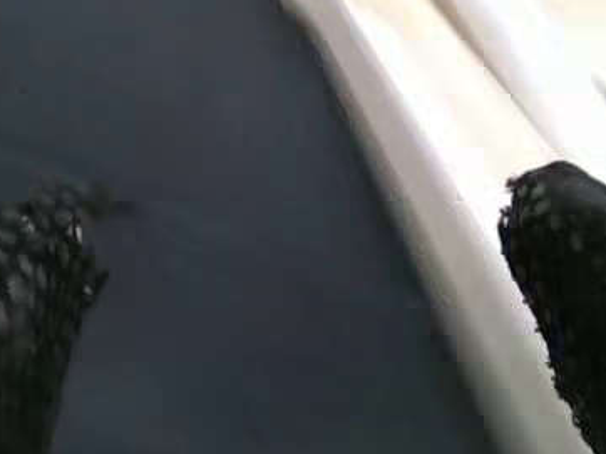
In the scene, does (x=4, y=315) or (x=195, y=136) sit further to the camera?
(x=195, y=136)

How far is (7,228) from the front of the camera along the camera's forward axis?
0.075 m

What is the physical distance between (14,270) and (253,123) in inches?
9.44

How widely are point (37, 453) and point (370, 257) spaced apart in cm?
20.0

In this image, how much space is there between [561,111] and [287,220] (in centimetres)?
12.9

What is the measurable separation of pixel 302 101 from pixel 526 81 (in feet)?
0.333

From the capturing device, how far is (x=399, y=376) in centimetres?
23.0

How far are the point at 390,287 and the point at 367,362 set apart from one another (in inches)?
1.41

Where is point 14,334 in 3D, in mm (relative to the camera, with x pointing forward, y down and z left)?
(68, 11, 29)

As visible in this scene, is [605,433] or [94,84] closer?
[605,433]

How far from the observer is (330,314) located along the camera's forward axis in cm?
24.1

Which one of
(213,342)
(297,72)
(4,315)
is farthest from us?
(297,72)

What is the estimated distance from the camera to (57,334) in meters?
0.078

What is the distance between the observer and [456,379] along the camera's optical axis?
0.770ft

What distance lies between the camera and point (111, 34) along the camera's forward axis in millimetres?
332

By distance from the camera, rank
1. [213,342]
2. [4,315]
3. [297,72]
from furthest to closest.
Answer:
[297,72] → [213,342] → [4,315]

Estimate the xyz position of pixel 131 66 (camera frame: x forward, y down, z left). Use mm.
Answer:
(317, -77, 82)

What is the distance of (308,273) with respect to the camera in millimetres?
251

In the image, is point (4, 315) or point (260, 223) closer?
point (4, 315)

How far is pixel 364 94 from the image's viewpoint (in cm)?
31.1

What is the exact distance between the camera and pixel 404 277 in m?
0.261

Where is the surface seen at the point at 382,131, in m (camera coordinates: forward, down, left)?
(0.295, -0.041, -0.034)

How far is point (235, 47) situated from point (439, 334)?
7.23 inches
